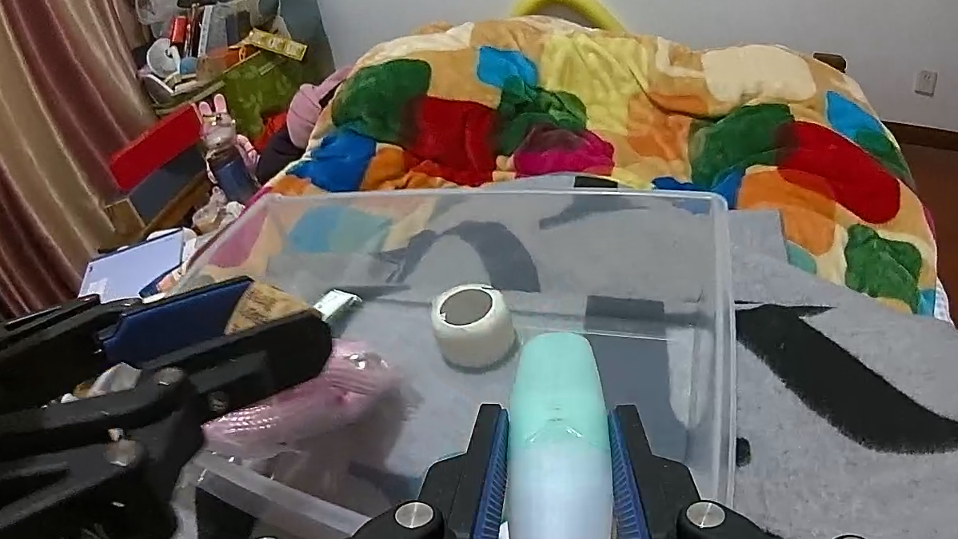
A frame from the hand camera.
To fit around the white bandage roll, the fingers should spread 0.037 meters.
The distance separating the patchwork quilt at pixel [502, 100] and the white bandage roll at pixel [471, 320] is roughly 0.523 meters.
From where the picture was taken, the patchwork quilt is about 0.671 meters away.
